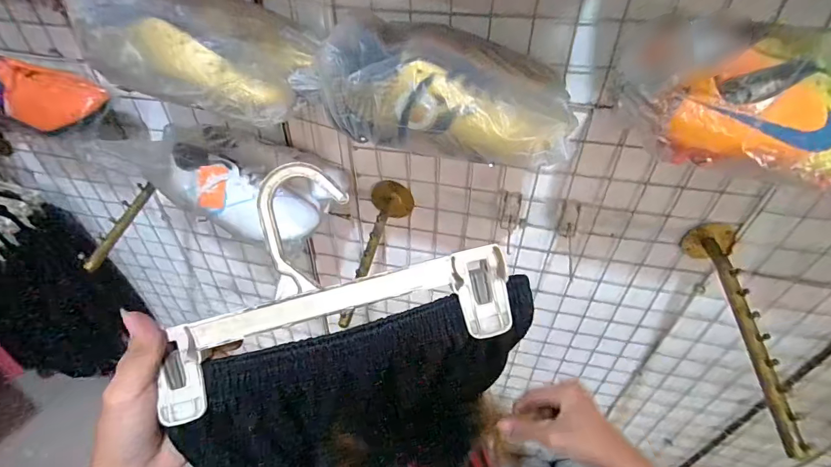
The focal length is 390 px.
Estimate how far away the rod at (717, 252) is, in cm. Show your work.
Edge pixels: (694, 226), (809, 452)
Physical size ~ 32.3 cm
Size in pixels = sqrt((809 - 694)**2 + (452 - 226)**2) = 254 px
Depth = focal length * physical size / size in pixels = 390 * 32.3 / 254 = 49.6 cm
